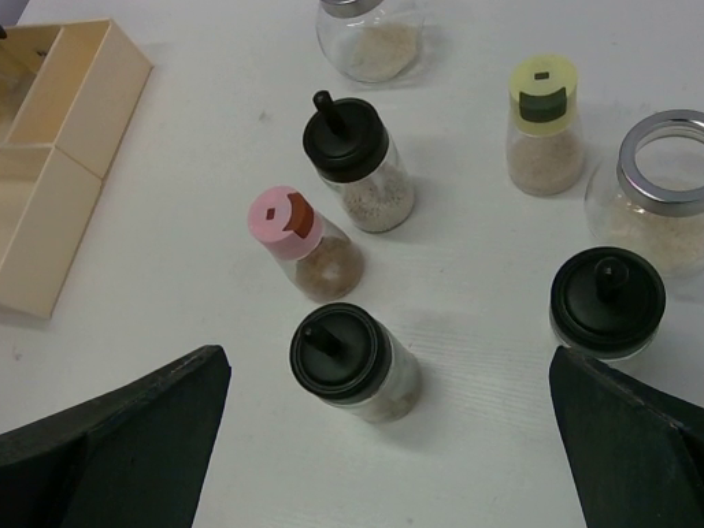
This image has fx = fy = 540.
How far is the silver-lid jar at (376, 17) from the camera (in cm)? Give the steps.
Actual span ≈ 10.1 cm
Opposite edges: (316, 19), (422, 16)
Span in the image = sqrt((422 - 316)^2 + (19 - 16)^2) = 106 px
Depth = focal length * actual span / span in the image = 540 * 10.1 / 106 = 51.5 cm
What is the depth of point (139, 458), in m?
0.10
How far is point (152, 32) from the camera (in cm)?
68.7
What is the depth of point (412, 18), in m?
0.51
